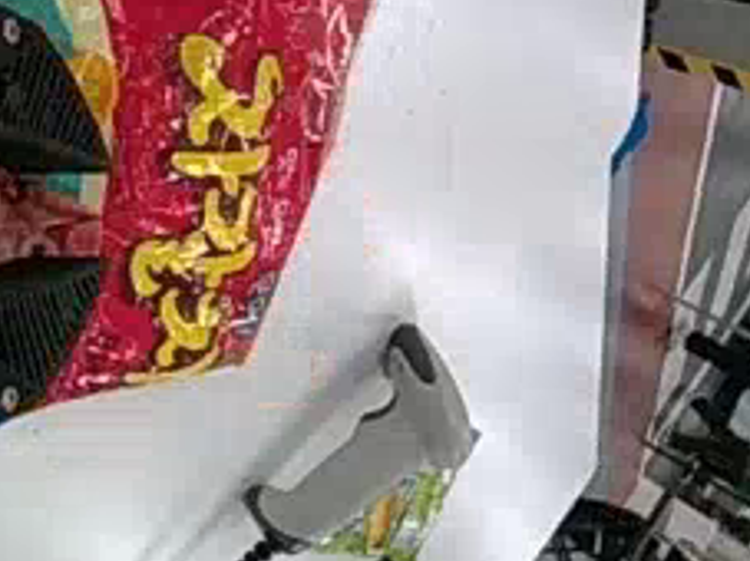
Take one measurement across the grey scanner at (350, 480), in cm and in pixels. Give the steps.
True span ≈ 14.4 cm
Opposite edges: (288, 549), (447, 376)
Span in the image = √((447 − 288)² + (549 − 376)²) = 235 px
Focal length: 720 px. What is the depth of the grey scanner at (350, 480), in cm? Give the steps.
Distance = focal length × true span / span in the image = 720 × 14.4 / 235 = 44.1 cm
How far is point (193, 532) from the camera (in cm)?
42.4
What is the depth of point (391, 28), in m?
0.358
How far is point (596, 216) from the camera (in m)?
0.839
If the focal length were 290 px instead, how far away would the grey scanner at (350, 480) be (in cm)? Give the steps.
Distance = focal length × true span / span in the image = 290 × 14.4 / 235 = 17.8 cm
